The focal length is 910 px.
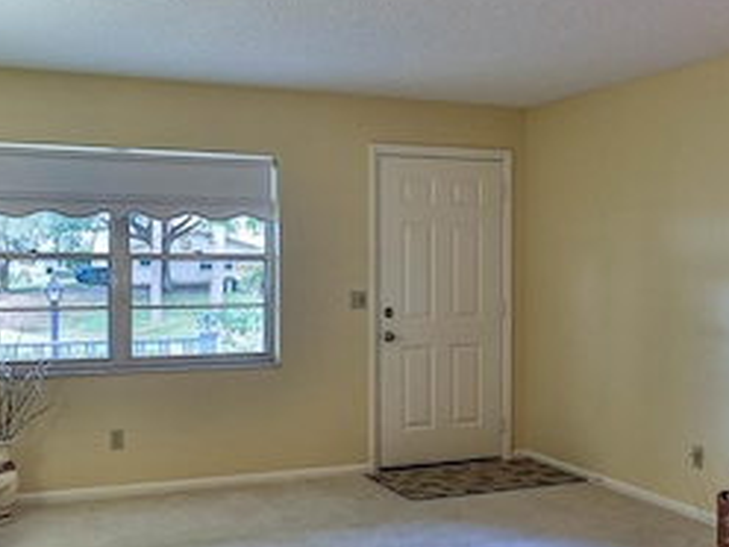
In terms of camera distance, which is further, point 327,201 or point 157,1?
point 327,201

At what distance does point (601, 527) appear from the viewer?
460cm

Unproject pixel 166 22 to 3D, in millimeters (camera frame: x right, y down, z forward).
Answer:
(-873, -1104, 4078)

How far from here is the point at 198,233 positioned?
553cm

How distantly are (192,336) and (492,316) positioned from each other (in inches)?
82.1

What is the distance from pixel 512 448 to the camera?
20.9ft

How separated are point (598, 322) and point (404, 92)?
6.15 ft

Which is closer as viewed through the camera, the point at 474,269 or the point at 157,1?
the point at 157,1

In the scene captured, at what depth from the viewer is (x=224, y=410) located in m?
5.55

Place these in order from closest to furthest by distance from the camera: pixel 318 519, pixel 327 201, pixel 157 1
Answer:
pixel 157 1, pixel 318 519, pixel 327 201

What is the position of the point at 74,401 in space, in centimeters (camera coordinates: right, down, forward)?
(-165, 73, 520)

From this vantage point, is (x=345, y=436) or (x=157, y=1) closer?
(x=157, y=1)

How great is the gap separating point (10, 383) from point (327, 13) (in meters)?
2.73

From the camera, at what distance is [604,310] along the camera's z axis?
5.57 metres

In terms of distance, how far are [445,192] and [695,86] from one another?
1836 mm

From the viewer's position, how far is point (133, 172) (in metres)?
5.35

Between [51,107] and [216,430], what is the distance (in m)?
2.10

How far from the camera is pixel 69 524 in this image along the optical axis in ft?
15.5

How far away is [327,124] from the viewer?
5.81m

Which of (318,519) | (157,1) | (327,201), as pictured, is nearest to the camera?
(157,1)

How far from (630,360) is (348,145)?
2192 mm

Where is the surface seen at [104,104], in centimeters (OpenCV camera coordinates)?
(-149, -97, 530)

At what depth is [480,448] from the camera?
6258 mm
